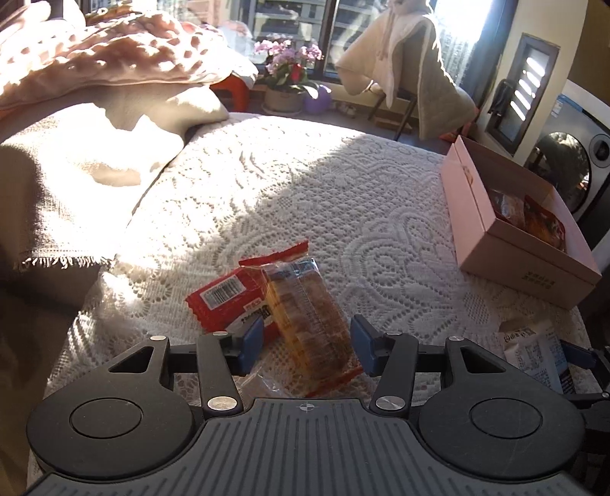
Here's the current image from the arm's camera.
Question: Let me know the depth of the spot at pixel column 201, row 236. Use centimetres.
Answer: 22.7

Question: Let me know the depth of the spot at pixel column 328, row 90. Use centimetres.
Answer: 165.2

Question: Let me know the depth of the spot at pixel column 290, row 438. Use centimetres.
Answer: 4.9

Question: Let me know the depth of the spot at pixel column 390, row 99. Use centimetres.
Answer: 137.6

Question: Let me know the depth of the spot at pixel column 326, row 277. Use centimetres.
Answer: 21.9

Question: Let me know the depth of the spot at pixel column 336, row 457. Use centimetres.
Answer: 4.4

